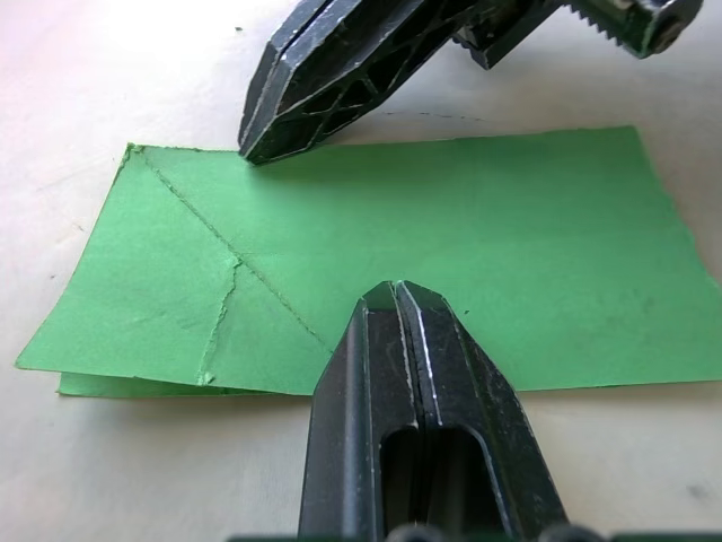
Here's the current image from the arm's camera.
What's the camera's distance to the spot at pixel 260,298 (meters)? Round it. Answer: It's about 0.10 m away.
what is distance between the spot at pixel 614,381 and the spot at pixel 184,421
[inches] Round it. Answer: Estimated: 4 in.
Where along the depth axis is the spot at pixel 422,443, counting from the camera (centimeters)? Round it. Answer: 6 cm.
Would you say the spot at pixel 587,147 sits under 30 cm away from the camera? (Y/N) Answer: Y.
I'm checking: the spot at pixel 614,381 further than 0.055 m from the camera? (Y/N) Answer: Y.
